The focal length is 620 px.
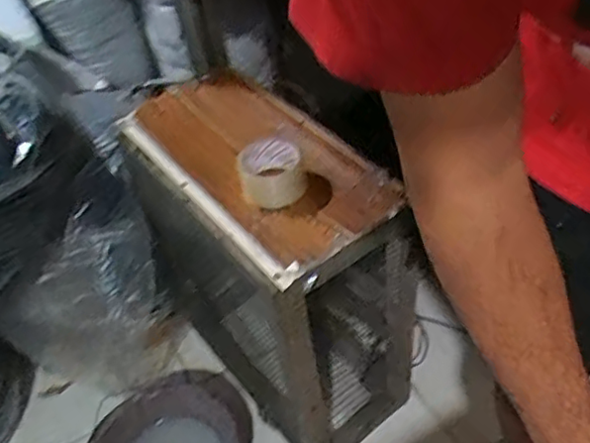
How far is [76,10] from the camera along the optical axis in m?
1.575

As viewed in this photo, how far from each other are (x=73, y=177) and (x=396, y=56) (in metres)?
0.801

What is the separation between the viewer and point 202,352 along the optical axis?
138.3 centimetres

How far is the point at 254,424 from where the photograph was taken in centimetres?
121.6

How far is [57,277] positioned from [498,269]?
36.95 inches

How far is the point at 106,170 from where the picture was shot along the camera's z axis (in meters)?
1.044

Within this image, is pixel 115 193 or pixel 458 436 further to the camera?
pixel 458 436

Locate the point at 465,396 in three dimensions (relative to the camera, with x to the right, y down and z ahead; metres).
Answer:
(0.336, 0.345, 1.212)

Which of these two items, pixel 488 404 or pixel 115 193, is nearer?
pixel 115 193

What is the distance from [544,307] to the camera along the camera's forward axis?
1.318 ft

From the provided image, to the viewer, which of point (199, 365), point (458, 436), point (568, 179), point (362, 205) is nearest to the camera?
point (568, 179)

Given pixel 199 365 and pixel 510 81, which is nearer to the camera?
pixel 510 81

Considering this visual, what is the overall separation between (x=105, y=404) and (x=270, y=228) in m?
0.563

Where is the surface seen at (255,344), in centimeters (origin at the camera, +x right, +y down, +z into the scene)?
(-8.4, 26.3, 132.0)

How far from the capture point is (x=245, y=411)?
1.266m

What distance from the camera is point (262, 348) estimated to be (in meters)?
1.330

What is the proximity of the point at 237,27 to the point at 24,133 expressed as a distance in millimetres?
824

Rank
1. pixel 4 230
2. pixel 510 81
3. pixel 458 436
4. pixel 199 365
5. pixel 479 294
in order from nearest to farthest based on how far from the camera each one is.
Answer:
pixel 510 81 → pixel 479 294 → pixel 4 230 → pixel 458 436 → pixel 199 365

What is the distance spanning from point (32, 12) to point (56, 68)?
34.4 centimetres

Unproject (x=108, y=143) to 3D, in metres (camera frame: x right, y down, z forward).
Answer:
(-0.323, -0.135, 1.079)

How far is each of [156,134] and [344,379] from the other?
0.614m

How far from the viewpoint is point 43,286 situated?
1.119 meters

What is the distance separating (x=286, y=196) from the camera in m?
0.843
